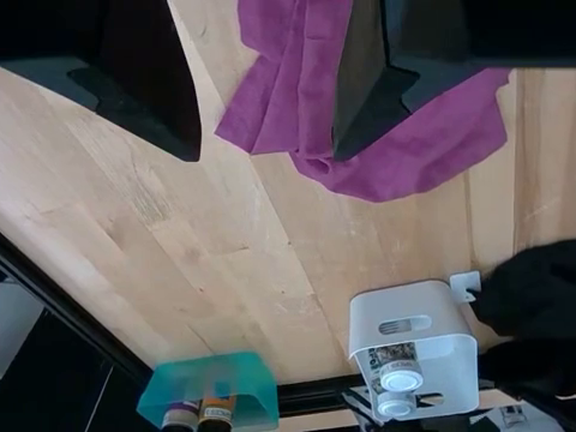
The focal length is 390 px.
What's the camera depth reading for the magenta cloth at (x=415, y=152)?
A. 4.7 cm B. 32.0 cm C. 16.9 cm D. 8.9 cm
B
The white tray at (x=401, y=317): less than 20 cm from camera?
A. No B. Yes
A
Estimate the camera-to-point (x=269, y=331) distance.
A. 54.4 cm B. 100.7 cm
A
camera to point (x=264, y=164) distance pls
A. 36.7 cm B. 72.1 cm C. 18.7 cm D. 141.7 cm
A
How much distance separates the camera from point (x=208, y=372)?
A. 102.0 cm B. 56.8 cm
B
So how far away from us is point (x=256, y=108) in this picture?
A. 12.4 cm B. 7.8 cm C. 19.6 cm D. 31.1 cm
D
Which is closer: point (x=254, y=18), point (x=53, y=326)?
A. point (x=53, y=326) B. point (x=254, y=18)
B
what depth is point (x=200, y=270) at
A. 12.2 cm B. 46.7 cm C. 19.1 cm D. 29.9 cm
B
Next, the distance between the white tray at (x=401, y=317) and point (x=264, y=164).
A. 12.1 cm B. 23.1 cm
B
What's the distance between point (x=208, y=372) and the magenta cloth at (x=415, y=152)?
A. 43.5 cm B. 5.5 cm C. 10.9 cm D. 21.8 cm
A
